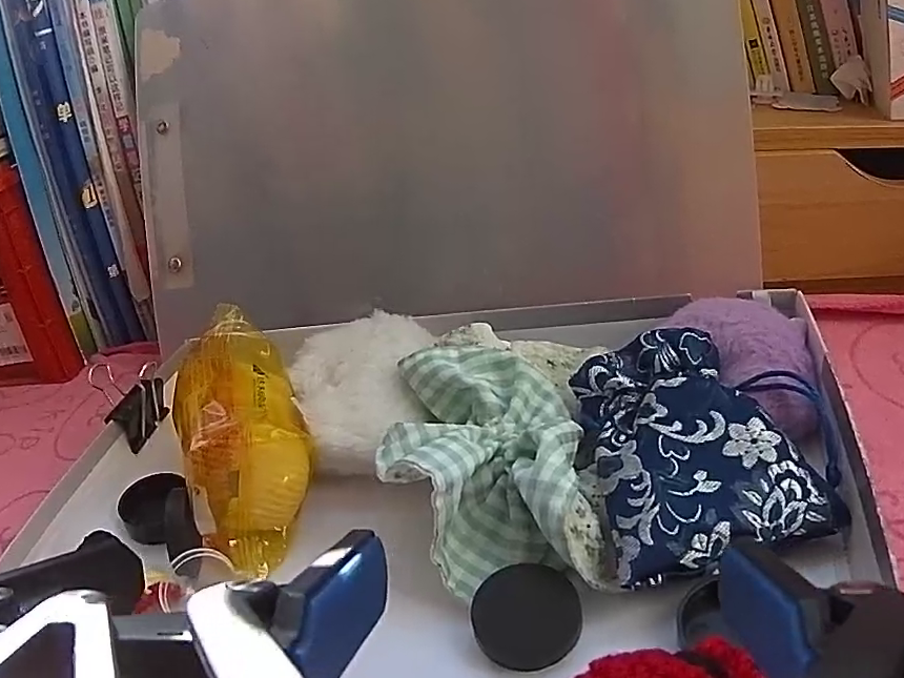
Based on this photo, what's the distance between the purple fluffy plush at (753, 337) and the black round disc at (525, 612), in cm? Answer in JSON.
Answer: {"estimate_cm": 13.7}
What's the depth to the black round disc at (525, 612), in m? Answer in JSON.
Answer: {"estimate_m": 0.226}
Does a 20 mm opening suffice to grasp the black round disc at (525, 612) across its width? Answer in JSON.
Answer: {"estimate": false}
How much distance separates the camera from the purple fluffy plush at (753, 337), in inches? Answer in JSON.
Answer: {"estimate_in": 11.6}
